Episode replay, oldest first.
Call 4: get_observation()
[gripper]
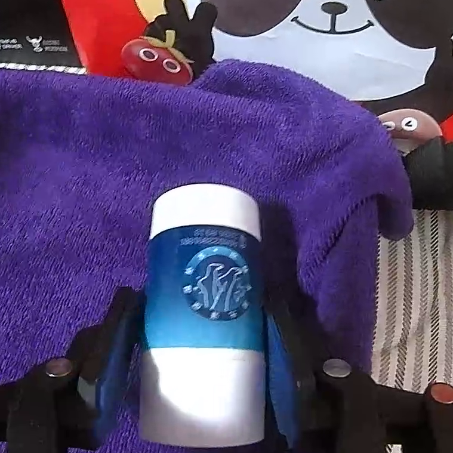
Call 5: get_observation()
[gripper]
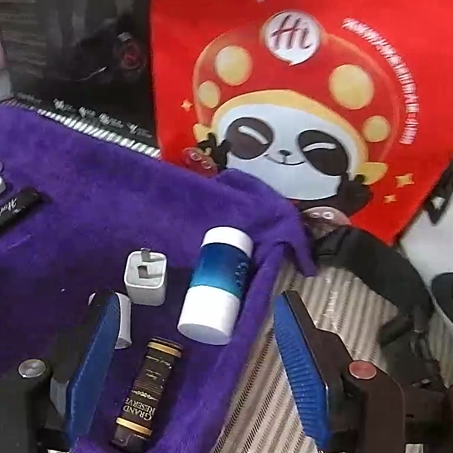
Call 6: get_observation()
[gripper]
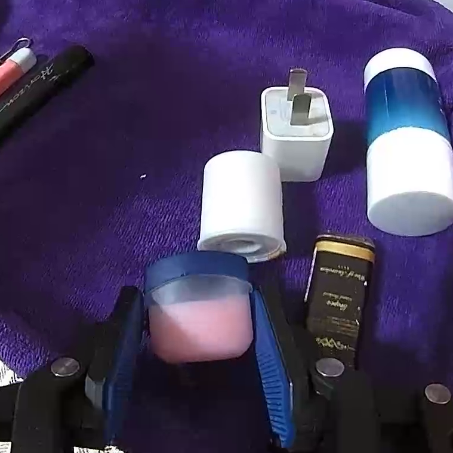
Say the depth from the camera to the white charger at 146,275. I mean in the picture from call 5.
23.5 centimeters
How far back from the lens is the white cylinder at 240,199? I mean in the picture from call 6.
11.5 centimeters
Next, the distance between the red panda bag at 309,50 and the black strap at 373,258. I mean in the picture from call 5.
16.4 centimeters
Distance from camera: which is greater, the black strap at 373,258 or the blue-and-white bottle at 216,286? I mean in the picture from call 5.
the black strap
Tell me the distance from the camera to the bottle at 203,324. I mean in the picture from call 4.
8.9 centimeters
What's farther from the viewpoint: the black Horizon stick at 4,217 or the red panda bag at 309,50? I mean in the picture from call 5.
the black Horizon stick
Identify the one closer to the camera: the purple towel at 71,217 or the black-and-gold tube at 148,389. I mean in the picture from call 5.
the black-and-gold tube
